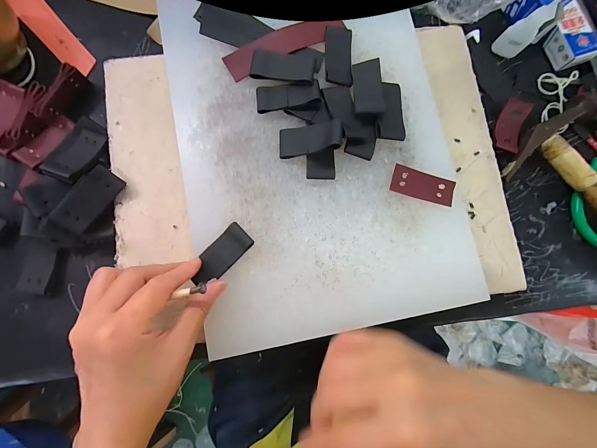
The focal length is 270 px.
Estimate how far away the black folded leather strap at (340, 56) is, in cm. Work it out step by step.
Edges: (337, 26), (338, 84)
Physical size ≈ 5.8 cm
Size in the image = √((338 - 337)² + (84 - 26)²) = 58 px
Depth = focal length · physical size / size in the image = 270 · 5.8 / 58 = 27.0 cm
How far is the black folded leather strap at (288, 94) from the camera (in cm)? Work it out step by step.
Edges: (256, 99), (321, 94)
Physical size ≈ 6.1 cm
Size in the image = √((321 - 256)² + (99 - 94)²) = 65 px
Depth = focal length · physical size / size in the image = 270 · 6.1 / 65 = 25.3 cm
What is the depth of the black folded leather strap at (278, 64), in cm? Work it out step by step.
Edges: (250, 64), (315, 69)
Physical size ≈ 6.2 cm
Size in the image = √((315 - 250)² + (69 - 64)²) = 65 px
Depth = focal length · physical size / size in the image = 270 · 6.2 / 65 = 25.8 cm
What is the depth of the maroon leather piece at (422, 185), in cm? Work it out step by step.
Edges: (391, 176), (453, 196)
Physical size ≈ 6.1 cm
Size in the image = √((453 - 391)² + (196 - 176)²) = 65 px
Depth = focal length · physical size / size in the image = 270 · 6.1 / 65 = 25.3 cm
